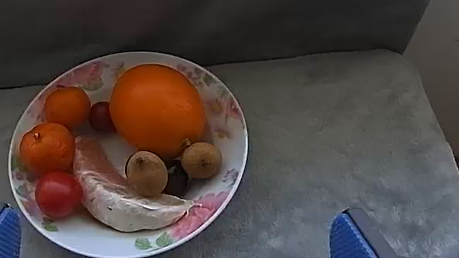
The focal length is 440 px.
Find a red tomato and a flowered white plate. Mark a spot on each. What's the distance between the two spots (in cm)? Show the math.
Red tomato: at (57, 190), depth ≈ 27.7 cm
Flowered white plate: at (81, 235), depth ≈ 27.6 cm
Difference in the image plane ≈ 3.4 cm
Depth difference = 27.7 - 27.6 = 0.1 cm
Distance = sqrt(difference in the image plane^2 + depth difference^2) = sqrt(3.4^2 + 0.1^2) = 3.4 cm
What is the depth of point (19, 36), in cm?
35.7
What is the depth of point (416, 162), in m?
0.305
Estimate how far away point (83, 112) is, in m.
0.327
